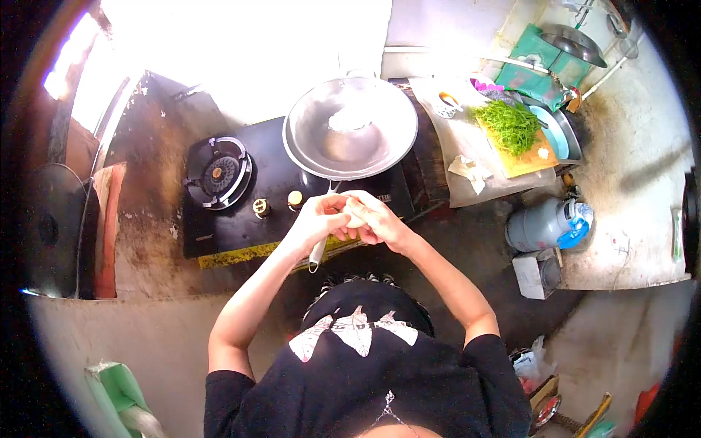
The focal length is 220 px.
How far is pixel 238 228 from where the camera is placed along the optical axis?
0.60 m

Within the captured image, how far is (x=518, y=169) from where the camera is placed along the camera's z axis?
629 millimetres

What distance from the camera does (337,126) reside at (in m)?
0.63

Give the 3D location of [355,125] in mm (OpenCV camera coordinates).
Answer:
(-13, -294, 633)

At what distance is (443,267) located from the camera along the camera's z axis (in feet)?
1.15

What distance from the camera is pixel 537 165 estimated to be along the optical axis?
0.65 m

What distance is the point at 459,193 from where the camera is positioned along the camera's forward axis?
2.020ft

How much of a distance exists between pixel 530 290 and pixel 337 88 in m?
1.62

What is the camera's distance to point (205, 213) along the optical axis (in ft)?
1.87

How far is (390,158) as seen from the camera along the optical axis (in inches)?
20.39

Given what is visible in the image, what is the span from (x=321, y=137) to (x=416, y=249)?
0.45m

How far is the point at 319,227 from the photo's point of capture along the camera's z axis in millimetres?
316

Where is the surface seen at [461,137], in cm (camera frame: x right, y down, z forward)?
(34.3, -28.7, 66.1)

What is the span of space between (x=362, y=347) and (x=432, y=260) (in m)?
0.20

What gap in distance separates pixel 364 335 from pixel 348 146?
51.6cm

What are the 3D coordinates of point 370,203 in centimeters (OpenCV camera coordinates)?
(1.9, -3.2, 37.4)
